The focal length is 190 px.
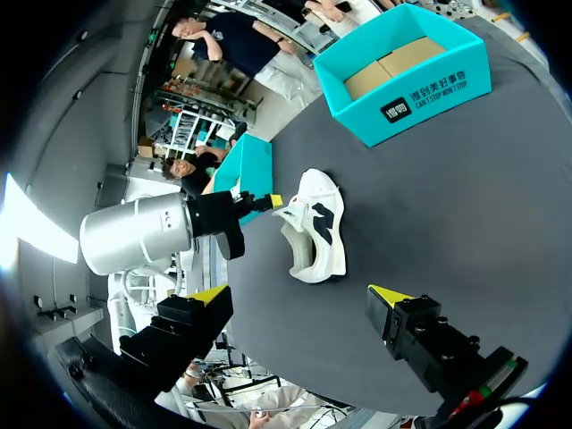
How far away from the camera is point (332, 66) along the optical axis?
424mm

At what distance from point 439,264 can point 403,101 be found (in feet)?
1.004

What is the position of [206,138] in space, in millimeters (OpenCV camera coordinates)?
(-1948, -1698, 3272)

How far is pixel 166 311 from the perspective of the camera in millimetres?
60

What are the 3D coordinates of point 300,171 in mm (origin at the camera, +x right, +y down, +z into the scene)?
(2, -158, 592)

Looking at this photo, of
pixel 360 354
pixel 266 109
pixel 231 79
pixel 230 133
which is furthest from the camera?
pixel 231 79

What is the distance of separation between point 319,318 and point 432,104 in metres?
0.569

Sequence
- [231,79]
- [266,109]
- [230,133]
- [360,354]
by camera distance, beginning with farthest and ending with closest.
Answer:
[231,79], [230,133], [266,109], [360,354]

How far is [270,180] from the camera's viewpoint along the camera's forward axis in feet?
2.319

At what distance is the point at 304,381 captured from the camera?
0.431m

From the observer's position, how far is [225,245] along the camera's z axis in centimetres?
29.1

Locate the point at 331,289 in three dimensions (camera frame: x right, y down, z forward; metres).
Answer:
(0.076, 0.169, 0.435)

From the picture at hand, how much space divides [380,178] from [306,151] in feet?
0.960

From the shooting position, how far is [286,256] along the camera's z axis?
0.584m

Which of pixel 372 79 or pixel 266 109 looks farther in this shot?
pixel 266 109

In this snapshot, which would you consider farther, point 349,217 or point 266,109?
point 266,109

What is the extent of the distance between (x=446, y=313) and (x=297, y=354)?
0.447 m

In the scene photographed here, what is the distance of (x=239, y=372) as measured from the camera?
1.637m

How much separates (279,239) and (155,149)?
472.9 cm

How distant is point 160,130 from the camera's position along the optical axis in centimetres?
265.1

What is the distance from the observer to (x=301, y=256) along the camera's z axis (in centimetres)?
42.4

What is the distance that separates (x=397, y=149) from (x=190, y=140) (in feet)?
13.866

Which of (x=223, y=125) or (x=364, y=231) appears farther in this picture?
(x=223, y=125)
